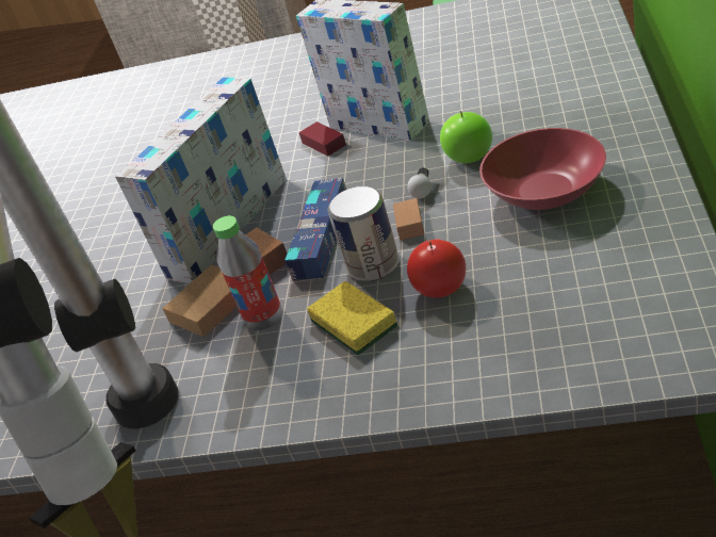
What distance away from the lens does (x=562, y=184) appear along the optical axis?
1.258 meters

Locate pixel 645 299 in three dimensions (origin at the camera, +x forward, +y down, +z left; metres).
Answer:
(1.052, 0.037, -0.341)

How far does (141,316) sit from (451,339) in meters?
0.460

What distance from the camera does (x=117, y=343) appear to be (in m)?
1.032

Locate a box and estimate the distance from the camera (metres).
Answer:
[202,177], 1.278 metres

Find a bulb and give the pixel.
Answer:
[420,184]

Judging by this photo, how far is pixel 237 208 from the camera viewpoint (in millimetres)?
1354

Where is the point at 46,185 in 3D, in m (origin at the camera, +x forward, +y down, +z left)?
(0.920, -0.085, 0.320)

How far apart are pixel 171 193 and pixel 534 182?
0.513 metres

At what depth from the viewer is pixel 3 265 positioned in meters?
0.677

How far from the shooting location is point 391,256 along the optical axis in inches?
46.88

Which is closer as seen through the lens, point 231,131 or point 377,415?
point 377,415

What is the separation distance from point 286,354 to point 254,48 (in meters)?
0.959

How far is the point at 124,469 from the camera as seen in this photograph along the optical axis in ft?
2.539

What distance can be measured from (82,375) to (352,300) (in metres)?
0.379

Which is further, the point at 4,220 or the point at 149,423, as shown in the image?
the point at 149,423

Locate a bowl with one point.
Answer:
[543,167]

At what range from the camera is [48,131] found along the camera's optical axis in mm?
1818

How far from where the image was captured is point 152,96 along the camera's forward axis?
1827mm

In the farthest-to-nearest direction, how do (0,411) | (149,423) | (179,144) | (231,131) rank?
(231,131) → (179,144) → (149,423) → (0,411)
